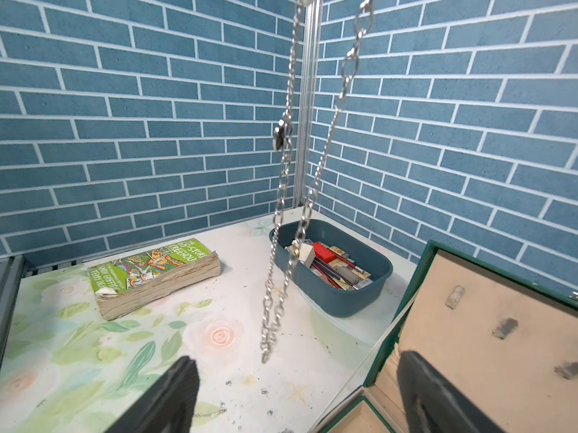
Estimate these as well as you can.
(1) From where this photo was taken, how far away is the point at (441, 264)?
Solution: 9.5 inches
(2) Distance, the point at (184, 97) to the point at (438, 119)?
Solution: 22.5 inches
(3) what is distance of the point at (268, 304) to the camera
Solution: 17.1 inches
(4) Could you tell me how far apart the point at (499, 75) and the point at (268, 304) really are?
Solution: 21.7 inches
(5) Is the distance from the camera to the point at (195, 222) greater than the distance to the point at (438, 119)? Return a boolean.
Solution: True
